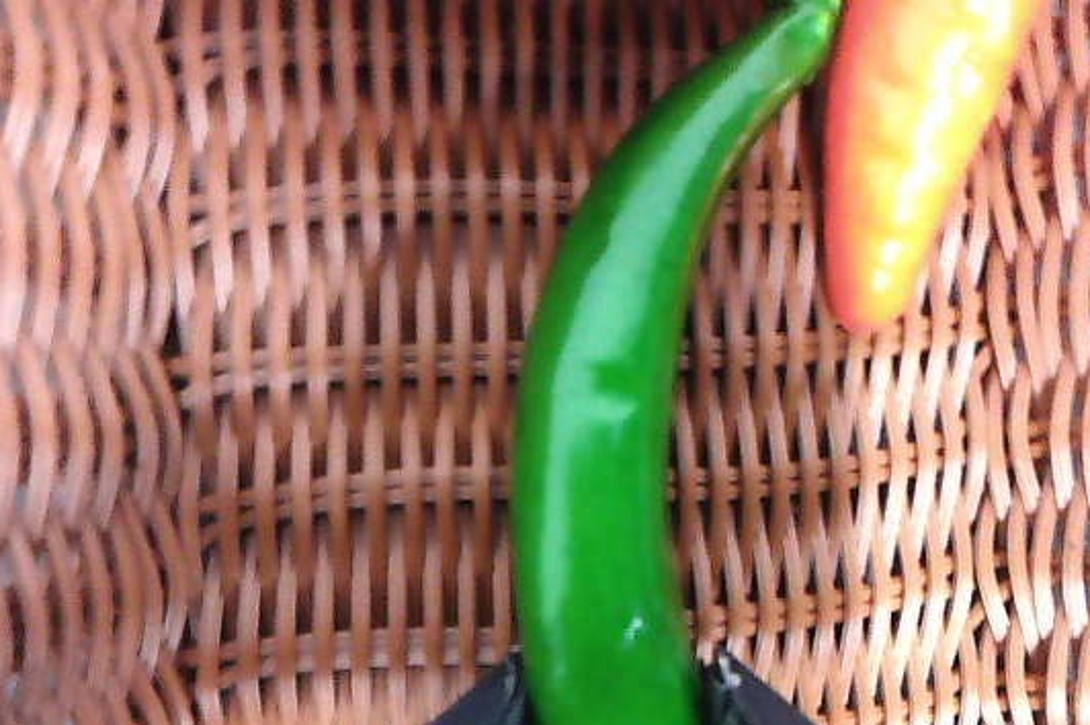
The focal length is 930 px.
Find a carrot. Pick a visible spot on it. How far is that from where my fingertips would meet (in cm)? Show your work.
Where the fingertips would meet: pixel (621, 680), depth ≈ 13.3 cm
Carrot: pixel (912, 144), depth ≈ 13.7 cm
Forward = object depth - fingertip depth = 13.7 - 13.3 = 0.4 cm
Right of the fingertips ≈ 4.3 cm
Down from the fingertips ≈ -7.8 cm
Total distance = √(forward² + right² + down²) = √(0.4² + 4.3² + (-7.8)²) = 8.9 cm
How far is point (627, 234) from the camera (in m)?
0.119
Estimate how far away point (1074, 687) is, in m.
0.158
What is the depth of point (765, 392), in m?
0.157
